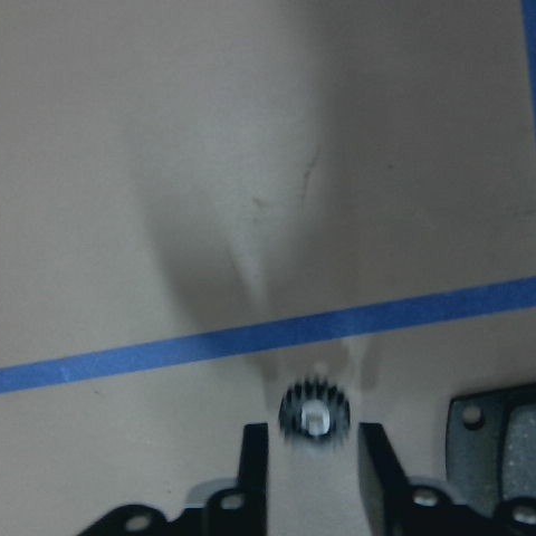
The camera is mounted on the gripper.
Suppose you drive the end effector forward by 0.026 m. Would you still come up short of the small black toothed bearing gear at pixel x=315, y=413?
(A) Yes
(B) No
(B)
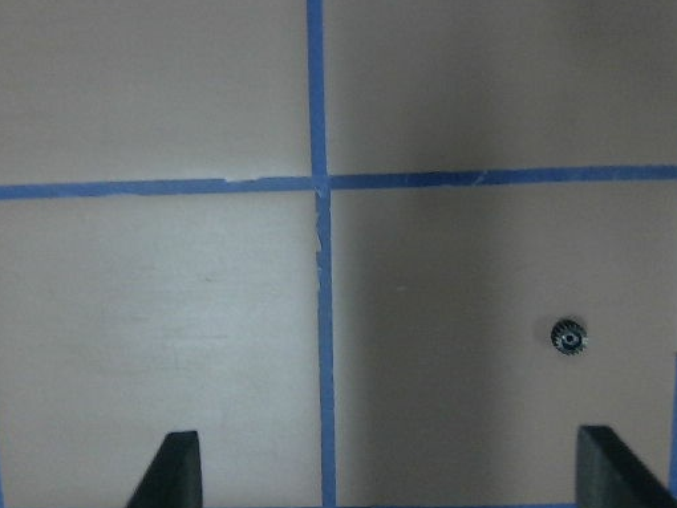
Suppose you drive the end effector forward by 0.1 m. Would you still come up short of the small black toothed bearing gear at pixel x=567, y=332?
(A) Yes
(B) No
(A)
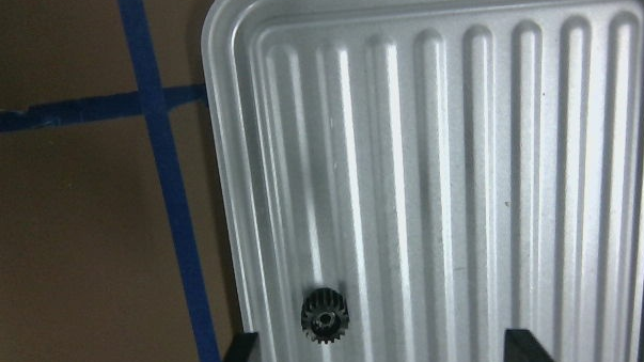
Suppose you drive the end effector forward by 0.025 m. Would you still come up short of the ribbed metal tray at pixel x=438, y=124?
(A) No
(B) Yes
(B)
